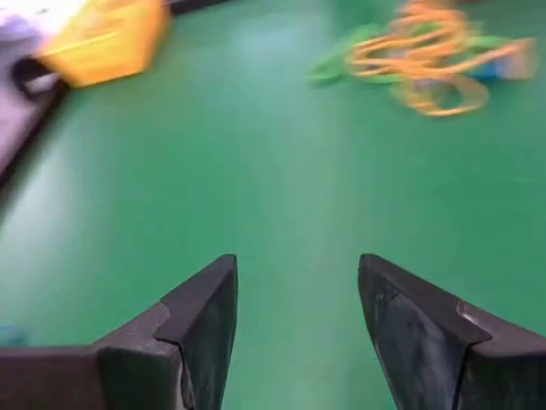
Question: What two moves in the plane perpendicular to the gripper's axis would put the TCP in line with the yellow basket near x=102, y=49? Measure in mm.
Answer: It's 191 mm left and 83 mm up.

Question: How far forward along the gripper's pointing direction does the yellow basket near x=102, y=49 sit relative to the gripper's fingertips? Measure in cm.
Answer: It's 34.7 cm.

